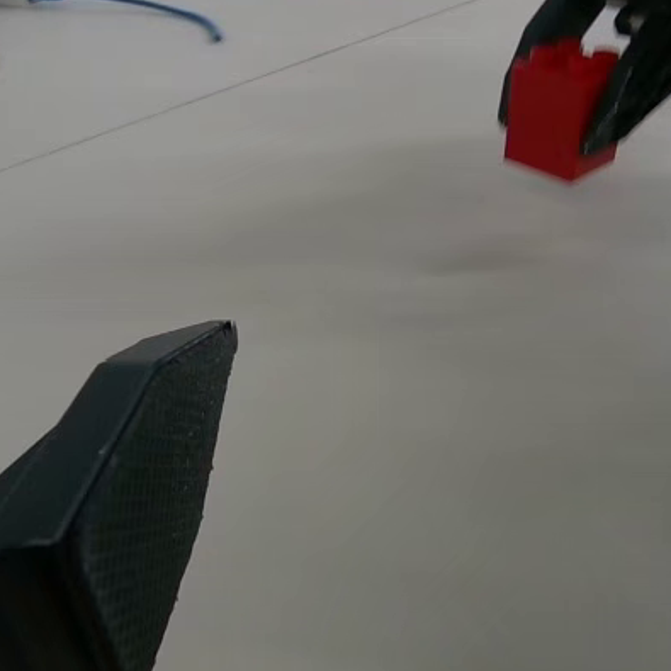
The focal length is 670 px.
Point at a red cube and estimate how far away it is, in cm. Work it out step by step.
Pixel: (558, 84)
Edge pixels: (560, 179), (563, 41)
Span in the image = √((563 − 560)² + (179 − 41)²) = 138 px
Real span ≈ 5.2 cm
Distance from the camera = focal length × real span / span in the image = 670 × 5.2 / 138 = 25.2 cm
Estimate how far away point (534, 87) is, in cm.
25.0
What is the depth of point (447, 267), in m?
0.244
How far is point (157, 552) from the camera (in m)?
0.070
